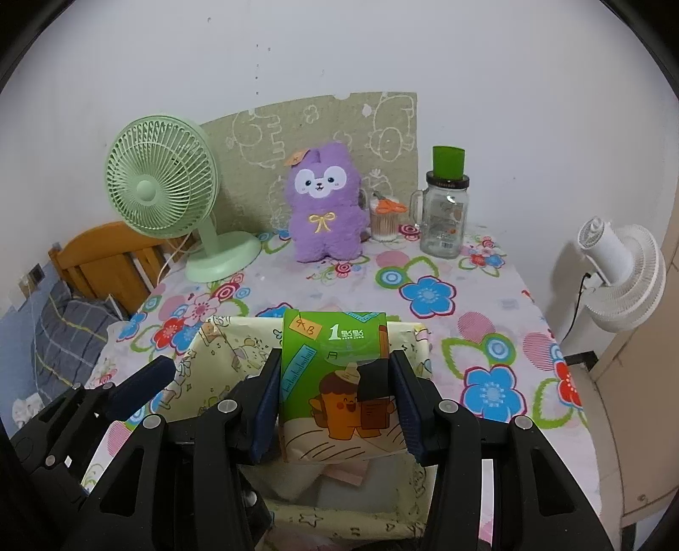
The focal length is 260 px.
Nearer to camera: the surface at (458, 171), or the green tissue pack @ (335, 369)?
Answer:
the green tissue pack @ (335, 369)
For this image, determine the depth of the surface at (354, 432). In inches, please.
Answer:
3.5 inches
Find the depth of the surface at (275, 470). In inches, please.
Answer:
6.9 inches
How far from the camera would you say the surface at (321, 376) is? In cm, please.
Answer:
10.1 centimetres
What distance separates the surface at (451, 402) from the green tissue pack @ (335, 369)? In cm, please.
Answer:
4.8 centimetres
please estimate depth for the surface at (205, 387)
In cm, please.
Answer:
20.4 centimetres
